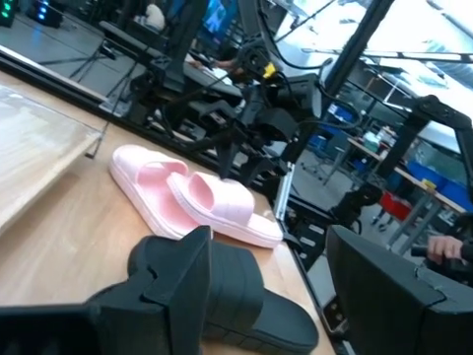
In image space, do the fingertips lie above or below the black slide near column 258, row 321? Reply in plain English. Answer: The fingertips appear above the black slide near column 258, row 321 in the image.
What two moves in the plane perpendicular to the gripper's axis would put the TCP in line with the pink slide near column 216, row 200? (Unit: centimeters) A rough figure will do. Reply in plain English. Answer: It's 4 cm left and 12 cm down.
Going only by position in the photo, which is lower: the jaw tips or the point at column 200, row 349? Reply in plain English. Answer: The point at column 200, row 349 is lower in the photo.
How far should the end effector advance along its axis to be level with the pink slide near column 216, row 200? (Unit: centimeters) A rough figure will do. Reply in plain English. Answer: About 31 cm.
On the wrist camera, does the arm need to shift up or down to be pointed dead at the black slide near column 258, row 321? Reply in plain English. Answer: Down from the camera's view.
